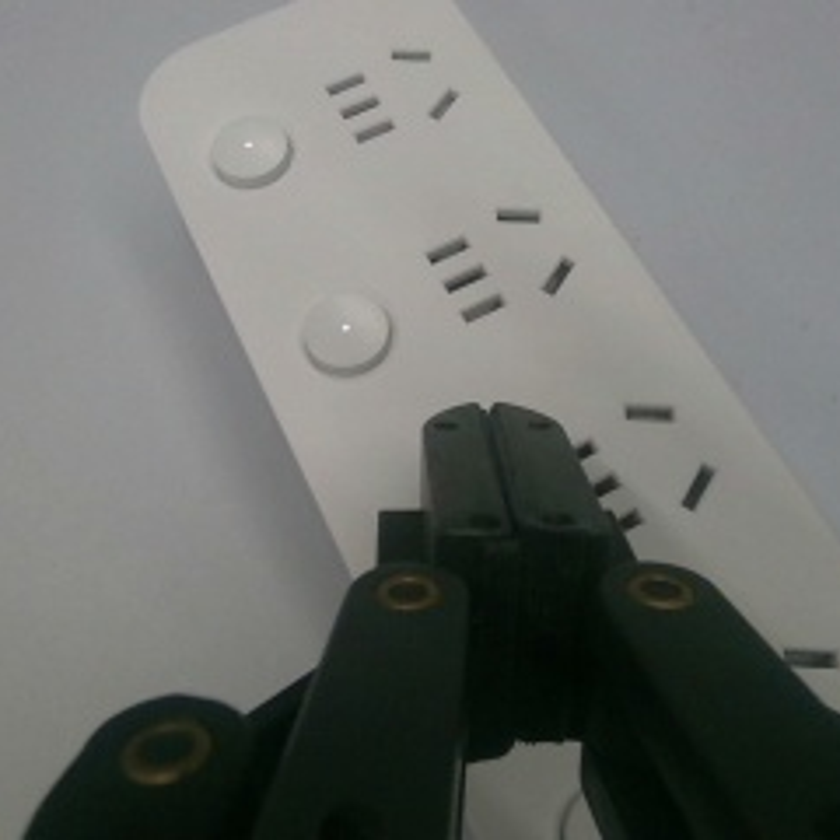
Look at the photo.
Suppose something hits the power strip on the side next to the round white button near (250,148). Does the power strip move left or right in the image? Right.
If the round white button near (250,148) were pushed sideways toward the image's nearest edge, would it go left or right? Left.
